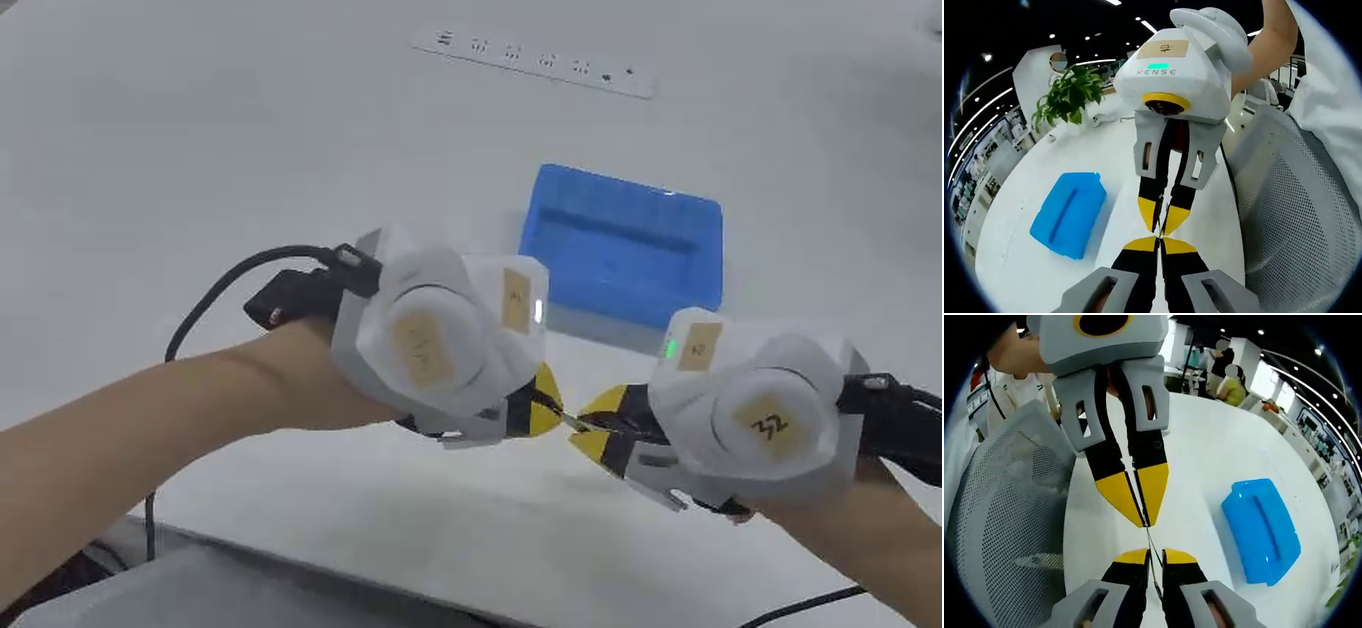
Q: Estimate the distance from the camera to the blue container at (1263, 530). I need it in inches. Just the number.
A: 7.4
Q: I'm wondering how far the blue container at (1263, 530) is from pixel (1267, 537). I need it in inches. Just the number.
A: 0.7
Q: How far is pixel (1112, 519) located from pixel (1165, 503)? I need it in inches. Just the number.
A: 3.2
